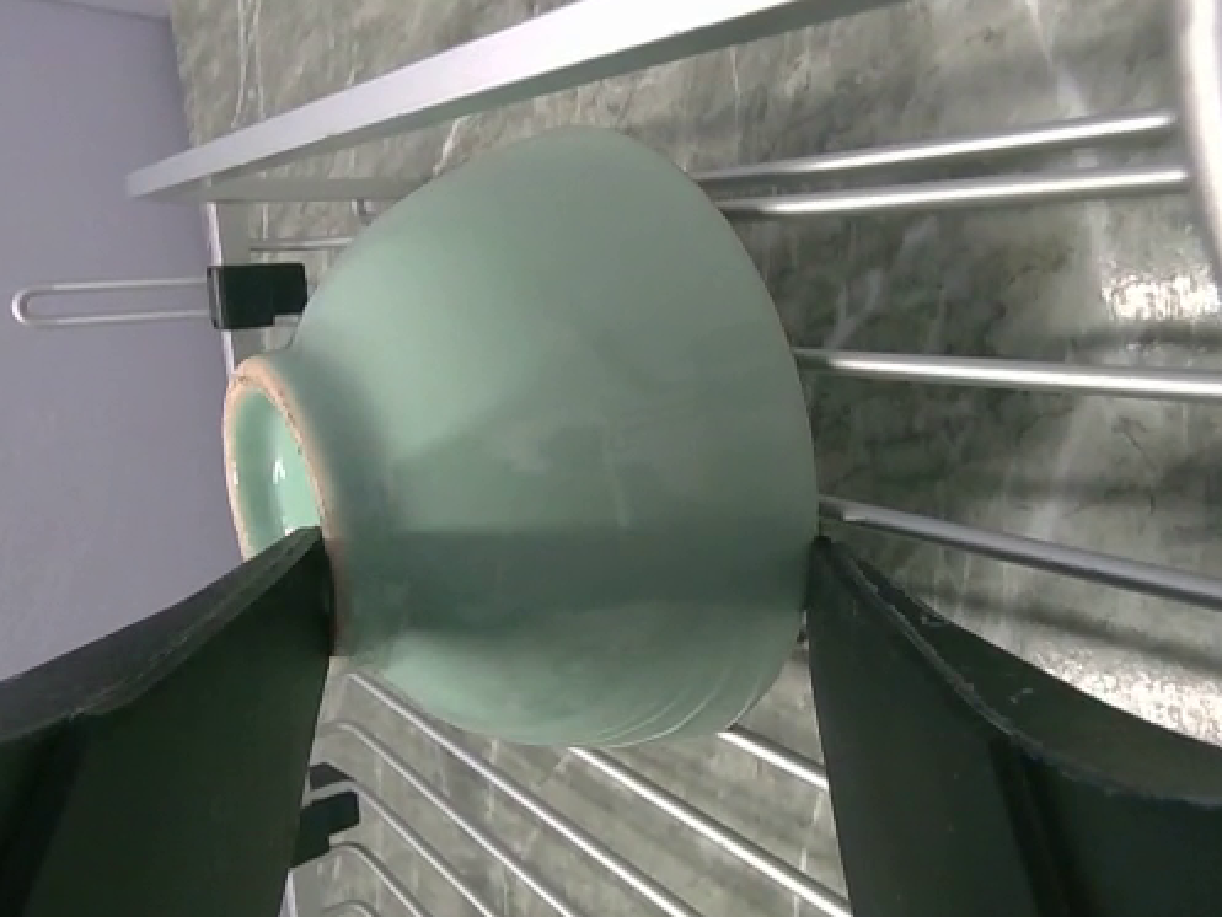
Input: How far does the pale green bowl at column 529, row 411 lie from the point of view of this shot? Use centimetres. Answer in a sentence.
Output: In camera coordinates, the pale green bowl at column 529, row 411 has a depth of 13 centimetres.
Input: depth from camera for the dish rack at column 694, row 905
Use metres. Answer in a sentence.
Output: From the viewpoint of this photo, the dish rack at column 694, row 905 is 0.27 metres away.
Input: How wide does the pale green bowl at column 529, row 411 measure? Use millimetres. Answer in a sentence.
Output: The real-world width of the pale green bowl at column 529, row 411 is close to 93 millimetres.
